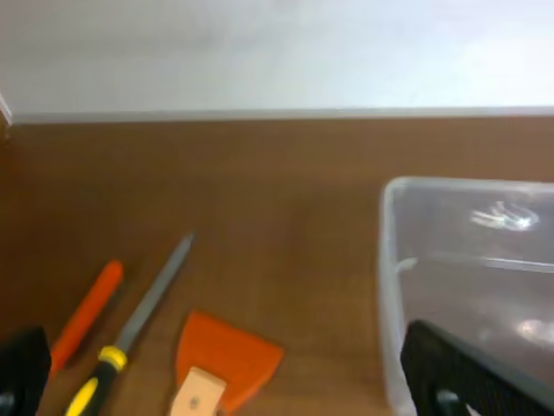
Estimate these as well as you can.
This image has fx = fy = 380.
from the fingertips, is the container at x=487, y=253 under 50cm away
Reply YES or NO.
YES

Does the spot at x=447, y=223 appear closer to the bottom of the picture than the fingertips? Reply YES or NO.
NO

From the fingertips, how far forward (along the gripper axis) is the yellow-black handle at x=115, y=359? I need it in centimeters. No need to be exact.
Roughly 18cm

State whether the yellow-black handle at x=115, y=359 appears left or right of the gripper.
Left

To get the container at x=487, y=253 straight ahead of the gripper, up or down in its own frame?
Down

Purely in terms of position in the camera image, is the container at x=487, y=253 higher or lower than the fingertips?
Higher

